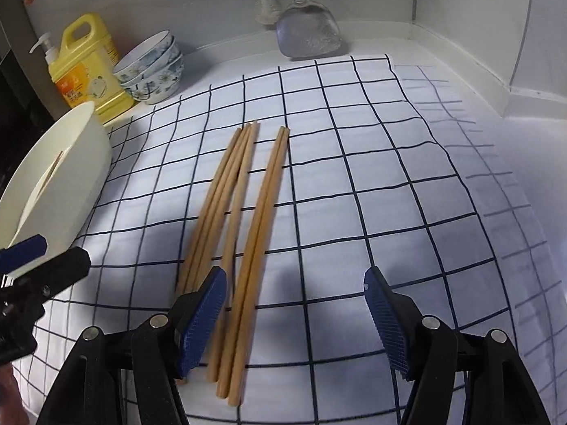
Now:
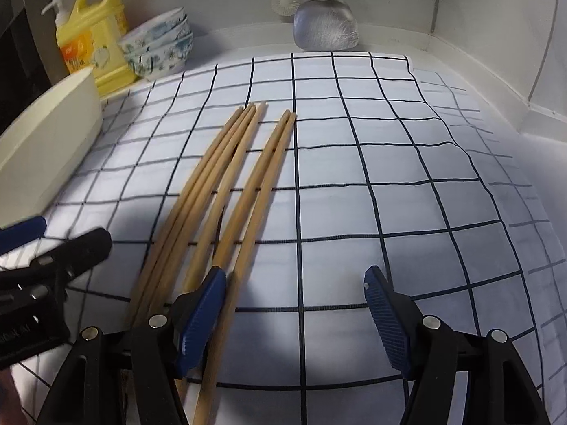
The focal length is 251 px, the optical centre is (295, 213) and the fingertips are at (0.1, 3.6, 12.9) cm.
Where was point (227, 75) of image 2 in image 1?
[221, 95]
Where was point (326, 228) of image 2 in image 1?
[321, 235]
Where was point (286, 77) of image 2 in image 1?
[276, 91]
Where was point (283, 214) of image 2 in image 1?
[285, 226]
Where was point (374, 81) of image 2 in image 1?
[358, 86]
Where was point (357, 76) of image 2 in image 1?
[342, 83]
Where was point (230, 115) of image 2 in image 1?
[230, 137]
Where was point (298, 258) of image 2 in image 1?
[299, 262]
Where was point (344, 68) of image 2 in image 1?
[329, 75]
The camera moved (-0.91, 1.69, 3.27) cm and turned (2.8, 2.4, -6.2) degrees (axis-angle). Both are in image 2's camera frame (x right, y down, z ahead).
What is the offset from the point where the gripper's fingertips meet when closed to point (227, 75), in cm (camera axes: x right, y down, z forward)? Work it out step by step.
Match in image 1: (221, 95)
Lens distortion: too large to triangulate
Depth by eye: about 25.6 cm
Right of the camera: about -8.0 cm
Down from the camera: about -16.3 cm
From the fingertips = (right, down, depth) - fingertips = (-8.0, -16.3, 25.6) - (0.1, 3.6, 12.9) = (-8.1, -19.9, 12.7) cm
If I closed now, would that point be between the fingertips? no
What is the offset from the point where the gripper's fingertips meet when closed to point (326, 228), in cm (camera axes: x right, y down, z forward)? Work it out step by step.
Match in image 1: (321, 235)
Lens distortion: small
Corrected for the turn = (321, 235) rotated by (-2.8, -2.4, 6.2) degrees = (307, 249)
Shift in y = 249 - 228 = 21 px
Pixels from centre = 249 - 213 = 36 px
Depth = (focal length * move down - pixels from centre * move ahead) / shift = (251 * 1.69 - 36 * 3.27) / 21 = (424.19 - 117.72) / 21 = 306.47 / 21 = 14.6 cm
Right of the camera = (x - centre x) * depth / focal length = (326 - 295) * 14.6 / 251 = 1.8 cm
Down from the camera = (y - centre y) * depth / focal length = (228 - 213) * 14.6 / 251 = 0.9 cm
From the fingertips = (right, down, depth) - fingertips = (1.8, 0.9, 14.6) - (0.1, 3.6, 12.9) = (1.7, -2.7, 1.7) cm
If I closed now, would that point be between the fingertips? no
